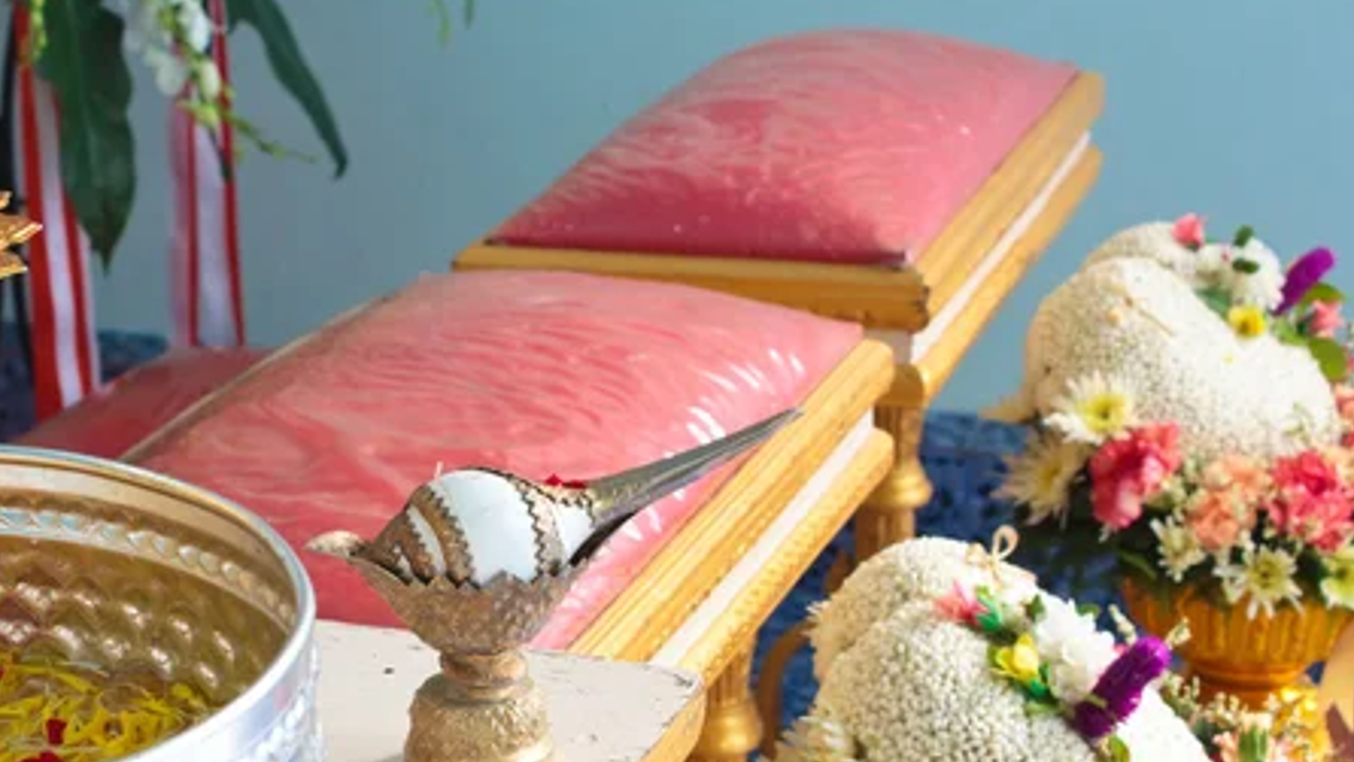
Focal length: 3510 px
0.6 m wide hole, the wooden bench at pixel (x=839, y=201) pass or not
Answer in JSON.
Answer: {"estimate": true}
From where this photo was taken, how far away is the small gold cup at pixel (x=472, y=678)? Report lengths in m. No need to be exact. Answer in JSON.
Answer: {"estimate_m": 1.3}
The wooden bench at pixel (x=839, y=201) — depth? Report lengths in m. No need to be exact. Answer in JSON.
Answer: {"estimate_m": 2.3}
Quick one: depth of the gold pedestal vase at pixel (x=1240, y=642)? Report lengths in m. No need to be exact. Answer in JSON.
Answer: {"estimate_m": 2.4}
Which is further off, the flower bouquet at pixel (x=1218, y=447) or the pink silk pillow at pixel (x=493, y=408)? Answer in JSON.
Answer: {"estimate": "flower bouquet"}
